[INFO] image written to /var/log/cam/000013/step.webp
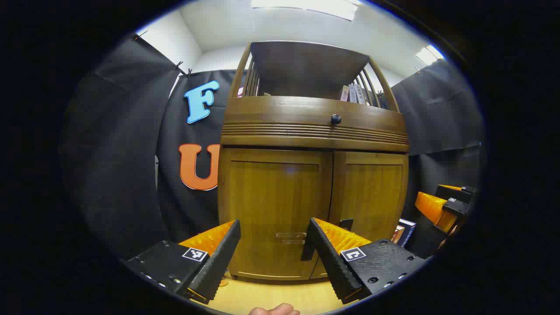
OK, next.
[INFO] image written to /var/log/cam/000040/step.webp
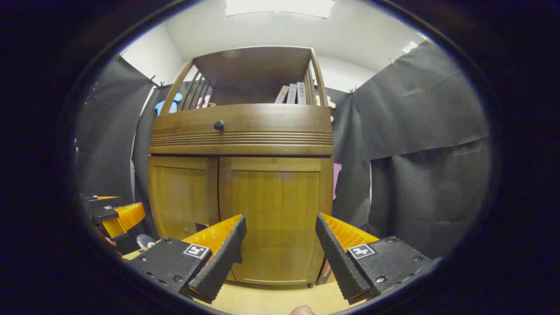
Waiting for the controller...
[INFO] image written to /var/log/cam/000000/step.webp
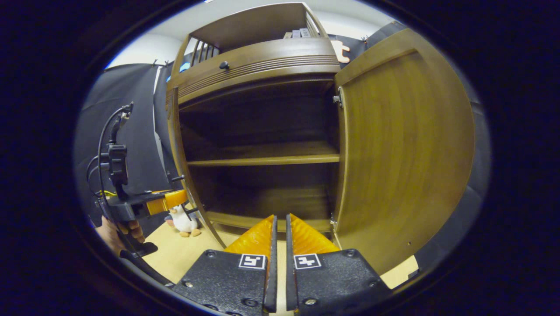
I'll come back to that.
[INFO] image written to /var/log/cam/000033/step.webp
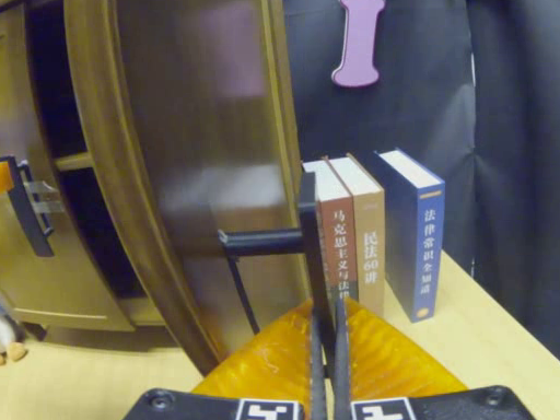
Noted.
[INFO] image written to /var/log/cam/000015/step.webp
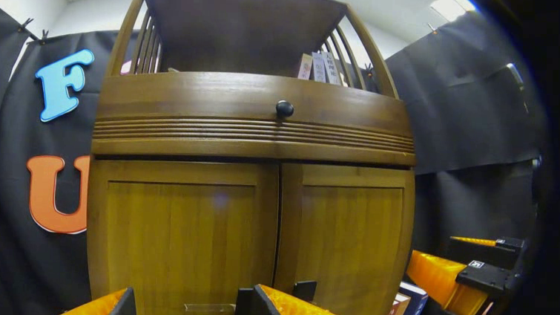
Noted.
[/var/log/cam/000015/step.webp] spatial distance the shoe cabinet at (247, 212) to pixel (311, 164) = 0.126m
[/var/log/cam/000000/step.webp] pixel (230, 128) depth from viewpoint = 0.638m
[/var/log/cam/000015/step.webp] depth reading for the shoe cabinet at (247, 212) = 0.309m
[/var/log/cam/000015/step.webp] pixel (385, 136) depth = 0.407m
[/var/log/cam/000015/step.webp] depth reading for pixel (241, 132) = 0.324m
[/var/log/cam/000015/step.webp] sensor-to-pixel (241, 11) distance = 0.610m
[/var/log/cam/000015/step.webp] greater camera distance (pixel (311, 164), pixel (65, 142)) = pixel (65, 142)
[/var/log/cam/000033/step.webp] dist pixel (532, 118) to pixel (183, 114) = 0.758m
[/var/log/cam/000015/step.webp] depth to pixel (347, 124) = 0.386m
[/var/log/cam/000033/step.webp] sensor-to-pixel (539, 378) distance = 0.301m
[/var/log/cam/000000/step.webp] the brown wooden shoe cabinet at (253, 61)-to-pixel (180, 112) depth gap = 0.134m
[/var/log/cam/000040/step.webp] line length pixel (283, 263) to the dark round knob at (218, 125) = 0.463m
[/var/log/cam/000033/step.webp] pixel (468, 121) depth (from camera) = 0.826m
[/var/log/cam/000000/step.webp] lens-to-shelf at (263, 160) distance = 0.361m
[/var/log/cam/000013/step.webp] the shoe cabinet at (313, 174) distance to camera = 0.311m
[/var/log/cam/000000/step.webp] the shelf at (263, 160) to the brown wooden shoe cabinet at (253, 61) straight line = 0.295m
